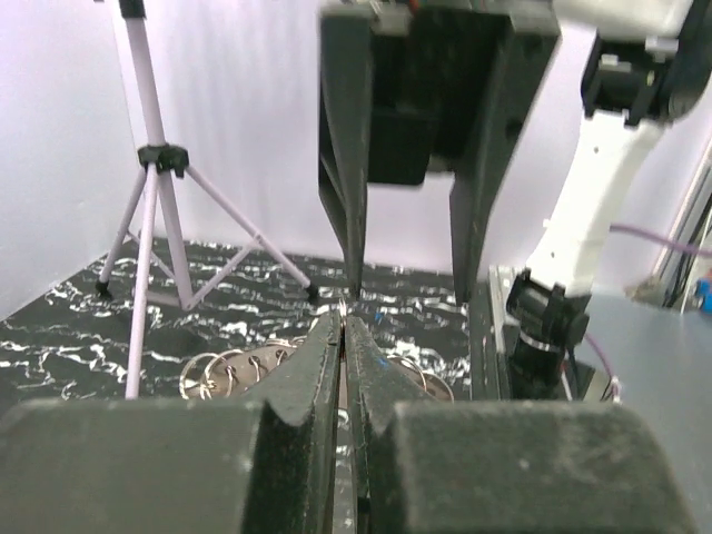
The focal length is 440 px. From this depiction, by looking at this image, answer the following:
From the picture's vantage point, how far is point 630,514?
2.9 centimetres

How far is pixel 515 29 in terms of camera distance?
0.561ft

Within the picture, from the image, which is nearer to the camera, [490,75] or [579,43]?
[490,75]

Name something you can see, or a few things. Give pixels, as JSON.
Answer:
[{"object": "keyring", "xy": [228, 371]}]

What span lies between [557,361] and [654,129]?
0.961 ft

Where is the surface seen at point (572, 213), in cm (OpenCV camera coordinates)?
(24.6, -6.3, 47.5)

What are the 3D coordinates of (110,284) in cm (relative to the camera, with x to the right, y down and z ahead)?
(-41.8, 2.4, 76.3)

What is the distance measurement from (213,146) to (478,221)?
29.57 inches

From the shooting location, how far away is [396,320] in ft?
2.268

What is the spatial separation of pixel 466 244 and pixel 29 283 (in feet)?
2.534

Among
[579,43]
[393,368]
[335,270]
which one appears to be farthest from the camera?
[335,270]

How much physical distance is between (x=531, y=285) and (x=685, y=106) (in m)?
0.232

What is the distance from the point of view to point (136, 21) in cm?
46.7

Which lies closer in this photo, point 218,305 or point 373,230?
point 218,305

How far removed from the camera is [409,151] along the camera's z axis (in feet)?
0.757

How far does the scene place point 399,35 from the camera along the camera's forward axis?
7.22 inches

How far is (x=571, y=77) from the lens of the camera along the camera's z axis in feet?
2.188

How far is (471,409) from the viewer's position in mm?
34
